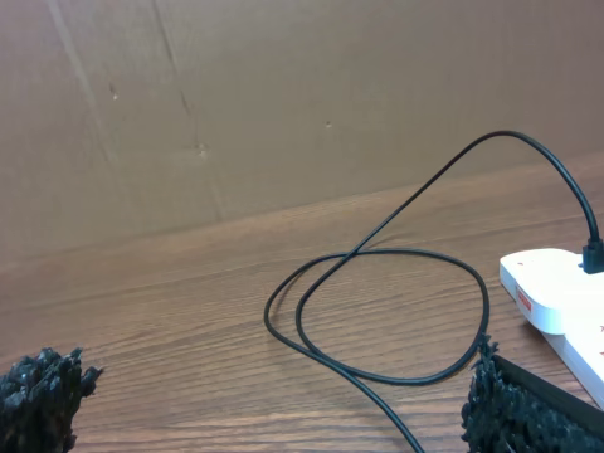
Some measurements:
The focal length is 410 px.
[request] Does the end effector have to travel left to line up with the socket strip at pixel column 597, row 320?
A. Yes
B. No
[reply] B.
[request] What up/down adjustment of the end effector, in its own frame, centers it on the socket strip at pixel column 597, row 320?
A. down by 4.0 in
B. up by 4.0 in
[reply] A.
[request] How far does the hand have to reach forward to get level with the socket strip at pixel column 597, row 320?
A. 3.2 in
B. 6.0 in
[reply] B.
